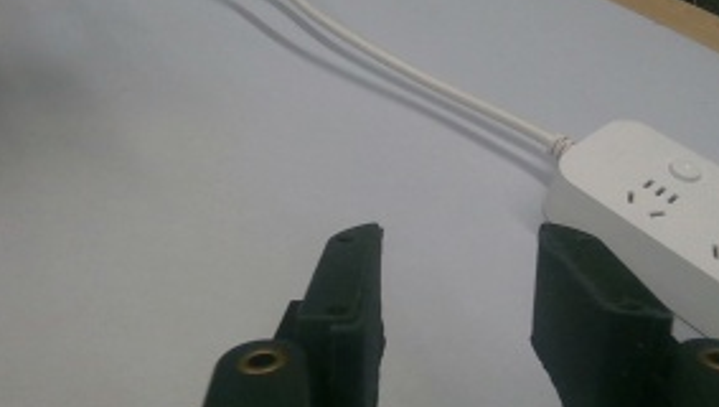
Q1. Find the distance between the spot at pixel (666, 204) and the camera. Use cm. Answer in a sentence.
A1. I'd say 23.2 cm.

Q2. Which lies at the greater depth: the spot at pixel (280, 365) or the spot at pixel (509, 248)? Answer in a sentence.
A2. The farther one is the spot at pixel (509, 248).

Q3. How far do you reckon the spot at pixel (280, 365) is from the spot at pixel (623, 334) in cm? Tell me briefly.
A3. ~4.6 cm

Q4. The spot at pixel (168, 245) is how far from the camera in cm? Answer in a sentence.
A4. It's roughly 26.6 cm from the lens.

Q5. Distance from camera: which is greater, the spot at pixel (270, 186) or the spot at pixel (1, 24)? Answer in a sentence.
A5. The spot at pixel (1, 24) is deeper.

Q6. does the spot at pixel (623, 334) sit further than 3 cm away from the lens
A6. yes

Q7. Kindly provide the distance between the spot at pixel (1, 24) and the spot at pixel (666, 204). Use cm. Tell me briefly.
A7. Around 43.8 cm.

